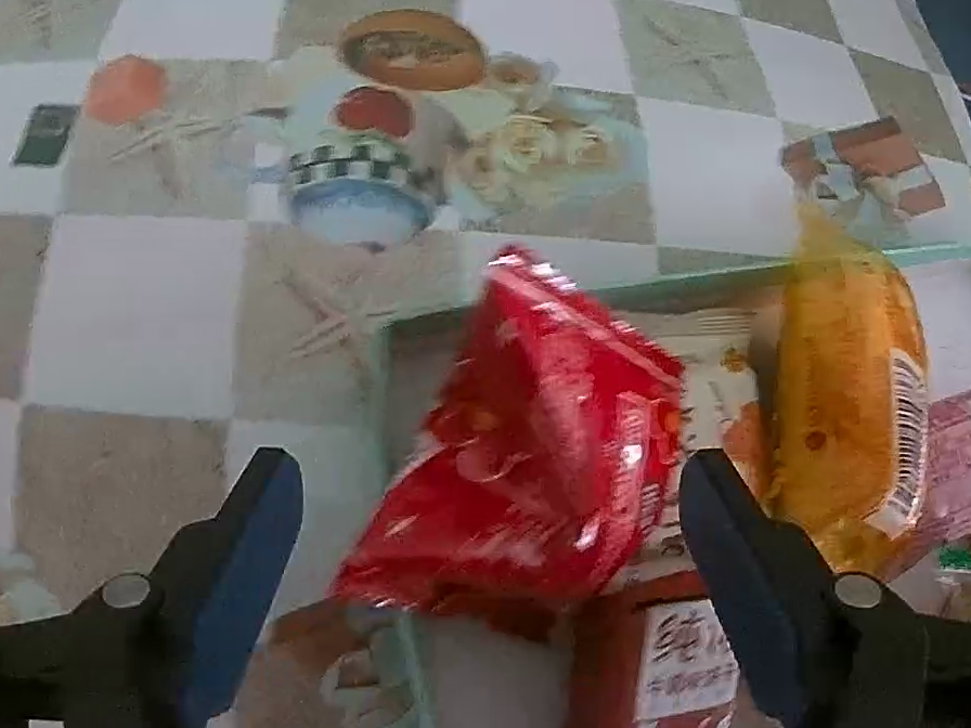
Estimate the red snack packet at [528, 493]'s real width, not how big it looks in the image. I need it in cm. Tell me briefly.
About 5.6 cm.
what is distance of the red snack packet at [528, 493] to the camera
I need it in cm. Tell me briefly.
13.3 cm or so.
